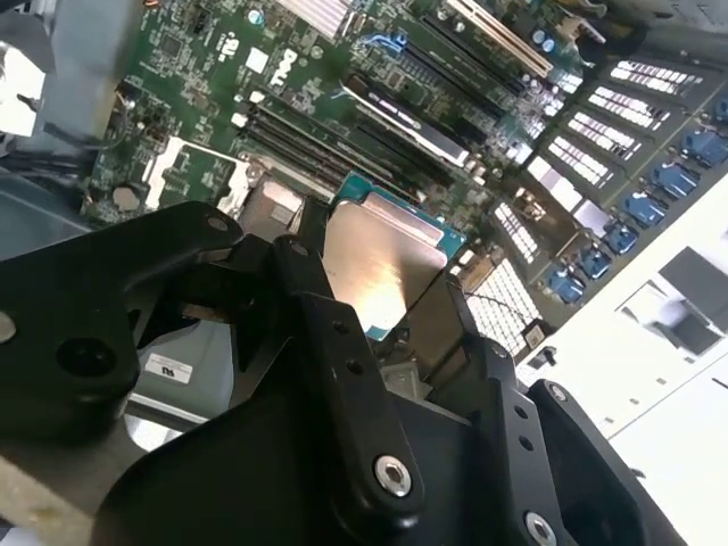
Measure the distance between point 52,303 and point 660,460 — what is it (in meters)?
0.761

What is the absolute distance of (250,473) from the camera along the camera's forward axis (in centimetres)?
6.3

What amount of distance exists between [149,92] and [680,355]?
0.594m

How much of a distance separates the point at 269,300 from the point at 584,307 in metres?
0.210

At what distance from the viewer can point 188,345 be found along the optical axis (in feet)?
1.106

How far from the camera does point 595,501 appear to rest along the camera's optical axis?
91 millimetres

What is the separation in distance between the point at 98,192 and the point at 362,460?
377 mm

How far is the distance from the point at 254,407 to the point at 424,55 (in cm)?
29.5

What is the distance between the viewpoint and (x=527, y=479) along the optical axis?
74 mm

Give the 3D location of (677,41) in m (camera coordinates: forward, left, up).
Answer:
(0.243, -0.171, 0.126)

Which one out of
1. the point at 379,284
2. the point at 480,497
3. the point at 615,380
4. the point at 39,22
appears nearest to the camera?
the point at 480,497

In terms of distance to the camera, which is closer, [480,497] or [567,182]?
[480,497]

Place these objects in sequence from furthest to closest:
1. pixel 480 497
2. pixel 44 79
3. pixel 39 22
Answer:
pixel 39 22 → pixel 44 79 → pixel 480 497

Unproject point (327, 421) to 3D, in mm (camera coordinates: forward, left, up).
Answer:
(68, 5, -23)

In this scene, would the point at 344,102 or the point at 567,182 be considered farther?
the point at 344,102

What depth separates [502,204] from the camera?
14.10 inches

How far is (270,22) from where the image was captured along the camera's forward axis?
298mm

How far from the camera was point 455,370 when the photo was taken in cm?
12.0

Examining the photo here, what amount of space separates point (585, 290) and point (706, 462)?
559mm

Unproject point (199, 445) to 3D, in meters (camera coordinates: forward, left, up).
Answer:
(0.063, 0.023, -0.024)

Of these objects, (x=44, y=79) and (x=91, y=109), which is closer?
(x=44, y=79)

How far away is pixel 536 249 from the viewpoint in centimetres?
29.8

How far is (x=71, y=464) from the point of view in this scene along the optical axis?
0.183 feet
